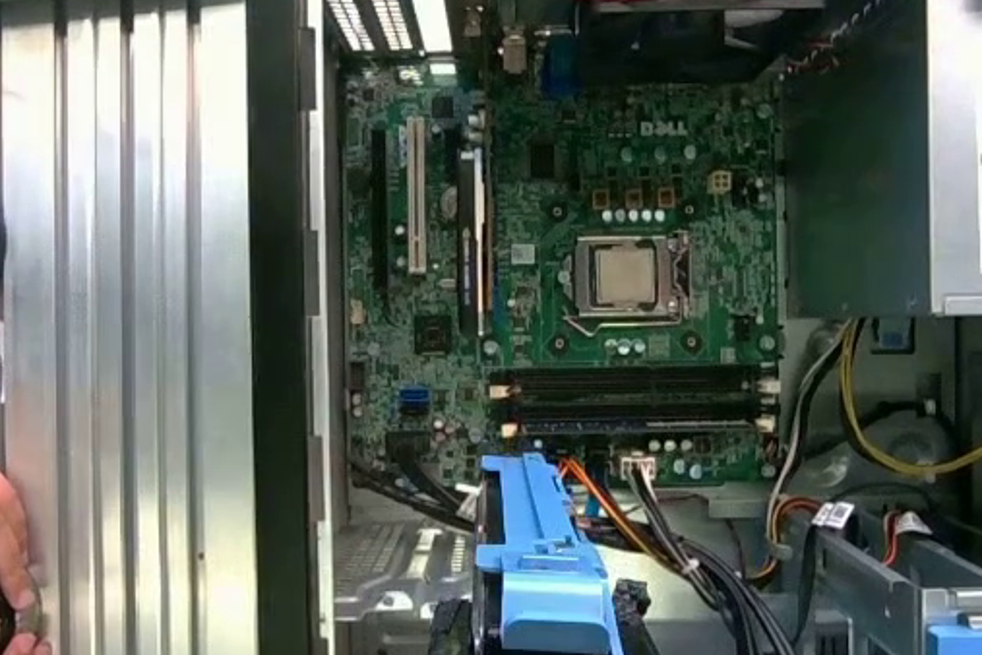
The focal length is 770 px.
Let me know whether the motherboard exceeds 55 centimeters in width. no
